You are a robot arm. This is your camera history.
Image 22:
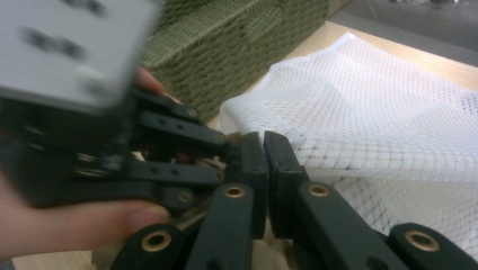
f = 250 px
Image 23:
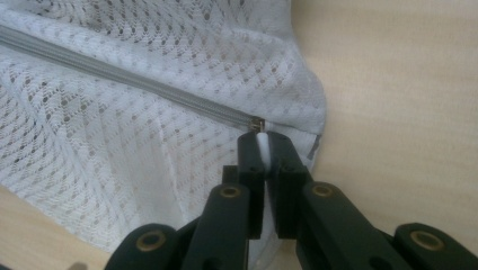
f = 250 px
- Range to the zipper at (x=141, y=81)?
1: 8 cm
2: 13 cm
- 2: 13 cm
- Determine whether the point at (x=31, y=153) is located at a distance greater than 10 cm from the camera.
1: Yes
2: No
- 1: Yes
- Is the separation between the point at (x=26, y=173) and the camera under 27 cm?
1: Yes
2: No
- 1: Yes
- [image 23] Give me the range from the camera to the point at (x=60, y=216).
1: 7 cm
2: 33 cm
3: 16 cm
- 3: 16 cm
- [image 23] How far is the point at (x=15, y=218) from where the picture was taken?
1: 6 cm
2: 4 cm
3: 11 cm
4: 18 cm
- 4: 18 cm
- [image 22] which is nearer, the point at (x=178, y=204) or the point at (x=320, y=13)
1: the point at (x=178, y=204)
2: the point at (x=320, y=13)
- 1: the point at (x=178, y=204)
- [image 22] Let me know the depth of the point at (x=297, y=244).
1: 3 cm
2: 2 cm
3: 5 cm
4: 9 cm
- 4: 9 cm
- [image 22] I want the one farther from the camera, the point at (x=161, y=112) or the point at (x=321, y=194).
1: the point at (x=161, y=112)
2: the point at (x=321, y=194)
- 1: the point at (x=161, y=112)
